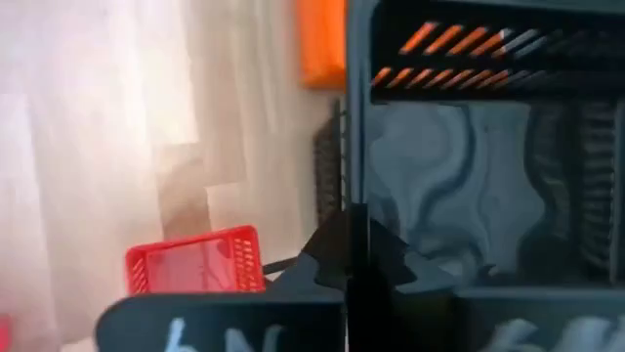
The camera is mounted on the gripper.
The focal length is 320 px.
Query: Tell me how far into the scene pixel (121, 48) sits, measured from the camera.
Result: 0.311 meters
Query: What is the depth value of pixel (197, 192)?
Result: 0.340 meters
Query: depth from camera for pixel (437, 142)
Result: 0.179 meters
